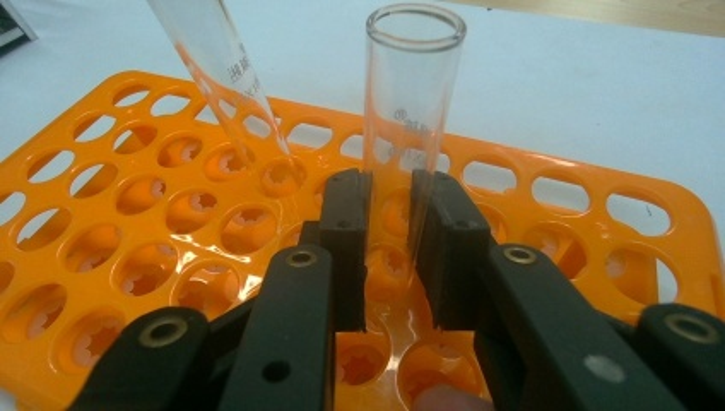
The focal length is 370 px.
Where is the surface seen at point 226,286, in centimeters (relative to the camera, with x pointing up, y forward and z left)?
(-2.4, 10.8, 3.9)

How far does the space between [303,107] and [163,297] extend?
0.286 ft

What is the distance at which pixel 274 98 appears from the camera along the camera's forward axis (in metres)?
0.157

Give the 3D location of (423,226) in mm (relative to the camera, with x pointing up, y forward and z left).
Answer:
(-5, 86, -14)

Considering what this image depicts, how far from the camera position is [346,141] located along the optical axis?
141 millimetres

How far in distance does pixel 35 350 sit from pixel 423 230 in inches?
4.21

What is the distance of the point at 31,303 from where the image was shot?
0.354 ft

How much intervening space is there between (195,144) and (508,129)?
15.7 cm

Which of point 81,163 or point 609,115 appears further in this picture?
point 609,115

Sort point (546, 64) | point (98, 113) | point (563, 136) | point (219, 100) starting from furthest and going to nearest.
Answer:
point (546, 64) → point (563, 136) → point (98, 113) → point (219, 100)

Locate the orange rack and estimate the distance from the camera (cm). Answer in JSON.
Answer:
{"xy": [103, 249], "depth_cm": 12.0}

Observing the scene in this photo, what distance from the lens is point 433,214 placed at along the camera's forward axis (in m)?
0.083

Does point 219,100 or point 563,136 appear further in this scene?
point 563,136

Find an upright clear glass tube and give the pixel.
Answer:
(412, 110)

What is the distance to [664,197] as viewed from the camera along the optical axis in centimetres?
11.4

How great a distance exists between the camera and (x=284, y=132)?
14.4 centimetres

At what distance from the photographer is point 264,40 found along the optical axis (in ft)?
0.905

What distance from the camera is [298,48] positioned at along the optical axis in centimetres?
26.5

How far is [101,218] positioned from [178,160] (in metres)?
0.033
